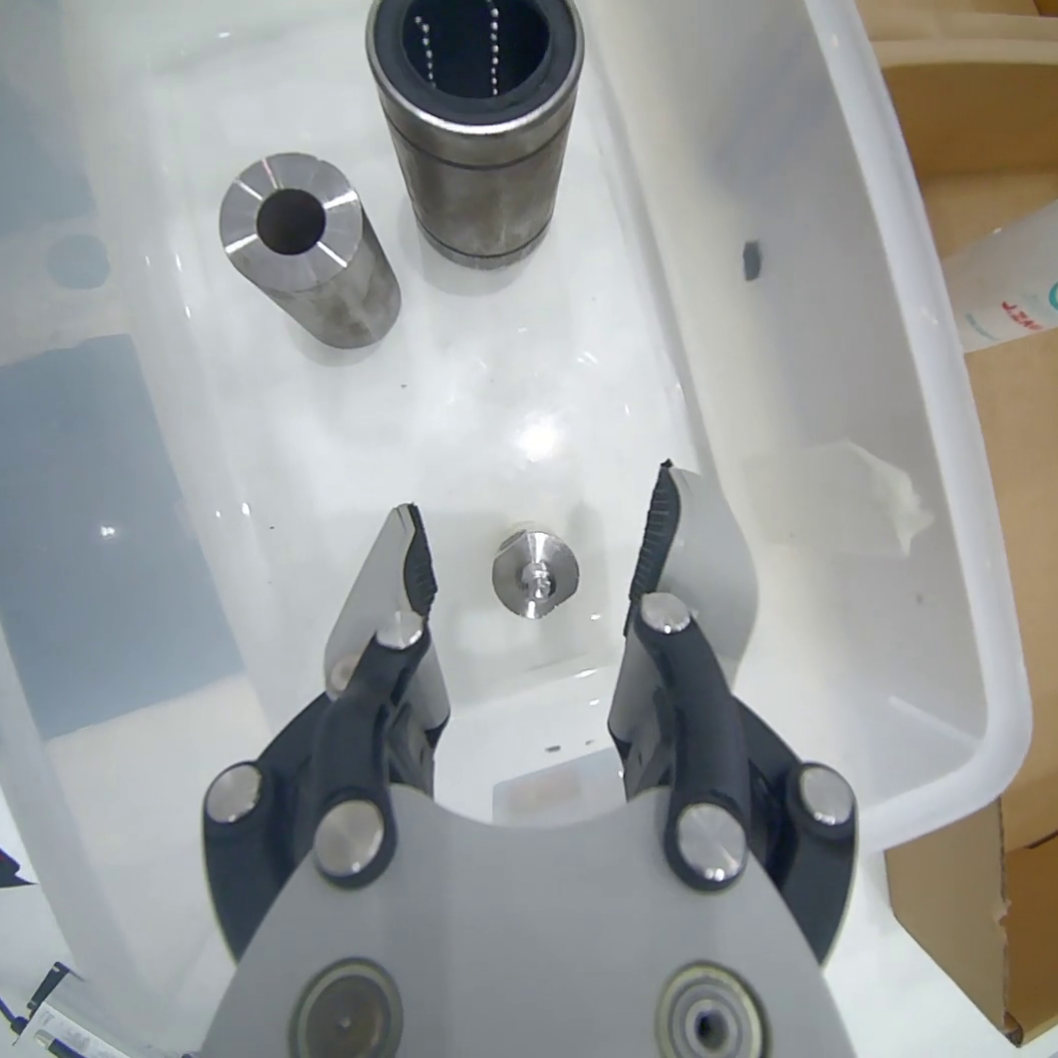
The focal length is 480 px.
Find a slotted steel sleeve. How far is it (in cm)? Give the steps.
Location: (310, 265)
Endpoints: (273, 299), (360, 199)
Span in pixels = sqrt((360 - 273)^2 + (299 - 199)^2) = 133 px
Real span: about 3.6 cm
Distance from the camera = focal length * real span / span in pixels = 480 * 3.6 / 133 = 13.0 cm
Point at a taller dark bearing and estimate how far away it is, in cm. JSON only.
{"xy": [477, 136], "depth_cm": 10.9}
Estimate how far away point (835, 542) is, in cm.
13.2
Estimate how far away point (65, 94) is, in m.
0.15
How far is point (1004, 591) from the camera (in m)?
0.09
